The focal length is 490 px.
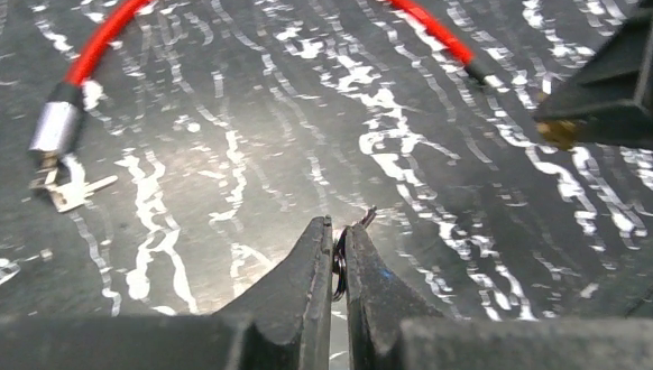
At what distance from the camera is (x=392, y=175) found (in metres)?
0.419

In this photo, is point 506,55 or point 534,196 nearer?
point 534,196

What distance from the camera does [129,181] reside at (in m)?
0.368

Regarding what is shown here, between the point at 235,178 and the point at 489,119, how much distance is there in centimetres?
25.6

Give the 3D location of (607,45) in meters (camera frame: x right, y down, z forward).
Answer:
(0.176, -0.087, 0.292)

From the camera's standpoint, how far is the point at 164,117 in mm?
397

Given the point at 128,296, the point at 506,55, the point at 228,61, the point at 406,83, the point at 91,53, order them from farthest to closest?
1. the point at 506,55
2. the point at 406,83
3. the point at 228,61
4. the point at 91,53
5. the point at 128,296

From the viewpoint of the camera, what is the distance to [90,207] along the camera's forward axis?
35.3 cm

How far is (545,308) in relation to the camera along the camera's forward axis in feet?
1.297

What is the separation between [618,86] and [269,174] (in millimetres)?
253

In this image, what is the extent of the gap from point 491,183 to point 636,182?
170 millimetres

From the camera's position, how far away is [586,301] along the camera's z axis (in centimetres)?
40.7

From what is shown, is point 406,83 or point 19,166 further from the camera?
point 406,83

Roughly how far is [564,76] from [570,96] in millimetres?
249

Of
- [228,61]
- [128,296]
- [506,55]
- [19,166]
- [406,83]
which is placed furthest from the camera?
[506,55]

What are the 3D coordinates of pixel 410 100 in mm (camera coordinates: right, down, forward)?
(80, -81, 460)

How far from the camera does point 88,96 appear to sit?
39.0cm

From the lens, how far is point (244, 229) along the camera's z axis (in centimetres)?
37.1

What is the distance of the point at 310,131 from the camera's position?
421mm

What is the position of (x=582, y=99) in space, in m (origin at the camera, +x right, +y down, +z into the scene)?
(0.163, -0.054, 0.298)

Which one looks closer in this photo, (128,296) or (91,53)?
(128,296)

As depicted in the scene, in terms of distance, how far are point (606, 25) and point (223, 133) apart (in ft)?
1.624

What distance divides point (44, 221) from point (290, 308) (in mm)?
322
